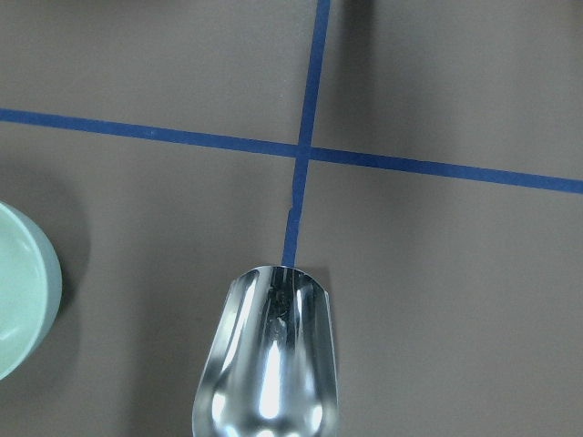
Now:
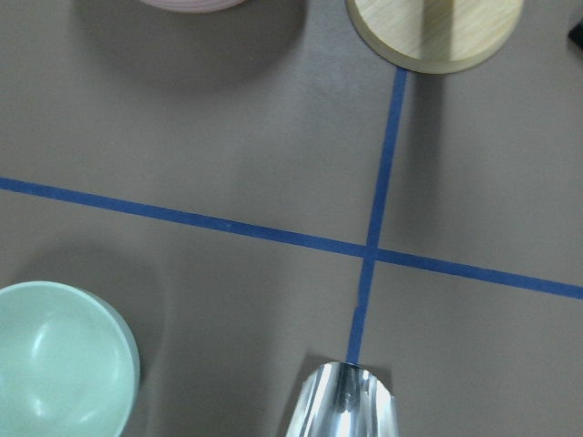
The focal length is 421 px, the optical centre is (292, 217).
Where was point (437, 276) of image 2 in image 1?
[374, 172]
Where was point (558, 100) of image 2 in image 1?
out of view
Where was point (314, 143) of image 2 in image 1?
[239, 41]
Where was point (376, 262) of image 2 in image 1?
[310, 161]
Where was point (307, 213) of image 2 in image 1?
[235, 115]
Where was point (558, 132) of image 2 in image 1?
[494, 15]
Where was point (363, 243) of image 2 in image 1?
[296, 143]
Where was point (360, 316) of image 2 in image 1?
[295, 218]
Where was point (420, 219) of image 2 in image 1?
[353, 114]
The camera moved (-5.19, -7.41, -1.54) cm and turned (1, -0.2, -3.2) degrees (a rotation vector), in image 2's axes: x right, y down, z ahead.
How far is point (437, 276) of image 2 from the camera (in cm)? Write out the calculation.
Same point in image 1: (374, 172)
Lens distortion: small
Without the rotation = (374, 172) rotated by (-1, 0.2, 3.2) degrees = (378, 184)
Shift in y = 184 − 276 = -92 px
Pixels from centre = 184 − 217 = -33 px
Depth = (focal length × move down − pixels from centre × move ahead) ÷ shift = (421 × (-7.41) − (-33) × (-1.54)) ÷ (-92) = (-3119.61 − 50.82) ÷ (-92) = -3170.43 ÷ (-92) = 34.5 cm
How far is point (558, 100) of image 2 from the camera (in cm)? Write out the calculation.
Same point in image 1: out of view, so can't triangulate
Depth ≈ 35.2 cm
